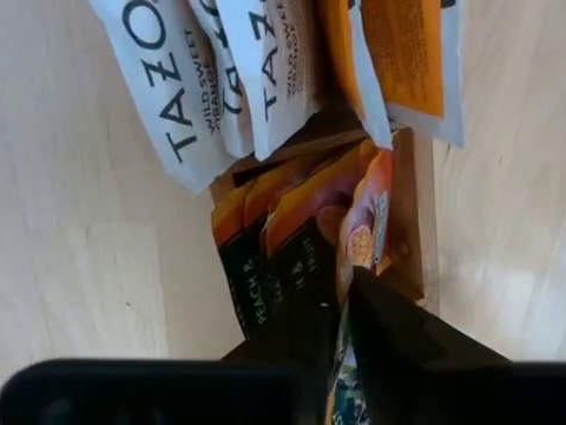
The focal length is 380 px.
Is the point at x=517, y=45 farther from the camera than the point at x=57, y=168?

yep

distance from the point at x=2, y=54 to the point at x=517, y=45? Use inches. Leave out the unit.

8.8

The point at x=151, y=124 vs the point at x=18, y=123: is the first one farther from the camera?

nope

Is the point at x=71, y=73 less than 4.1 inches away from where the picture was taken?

nope

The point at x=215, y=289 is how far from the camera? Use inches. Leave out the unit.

7.2

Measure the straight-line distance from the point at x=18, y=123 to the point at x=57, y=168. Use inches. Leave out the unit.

0.8

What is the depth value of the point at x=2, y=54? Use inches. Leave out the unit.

5.3

